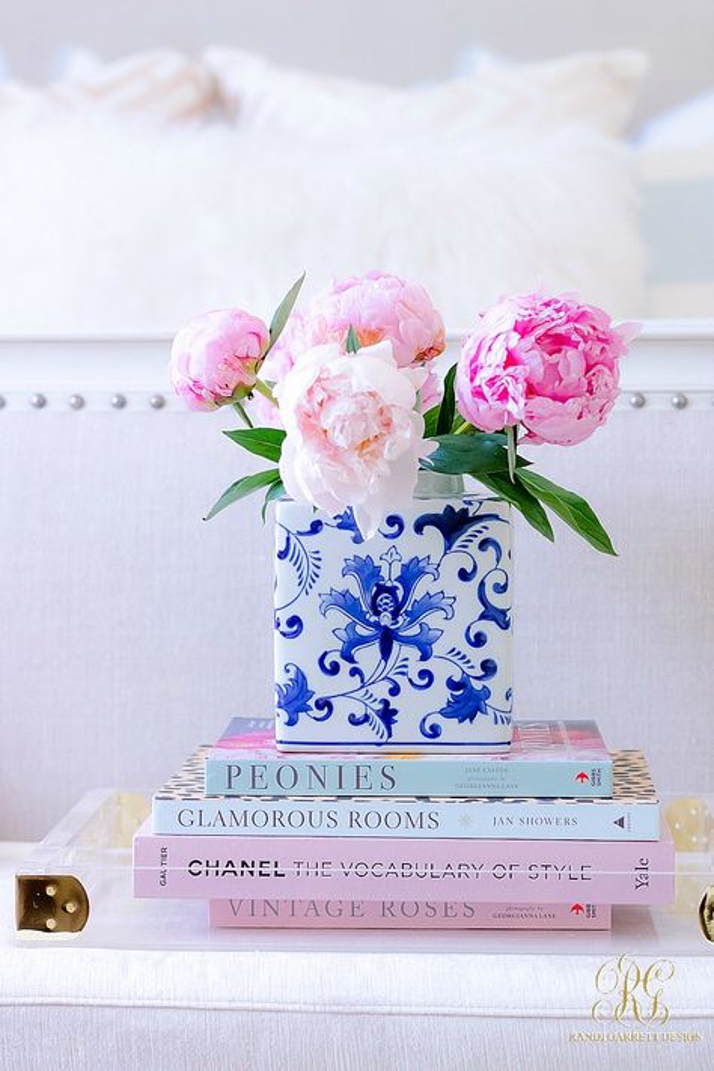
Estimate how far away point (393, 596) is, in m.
1.535
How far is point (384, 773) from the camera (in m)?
1.498
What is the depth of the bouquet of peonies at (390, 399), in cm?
147.1
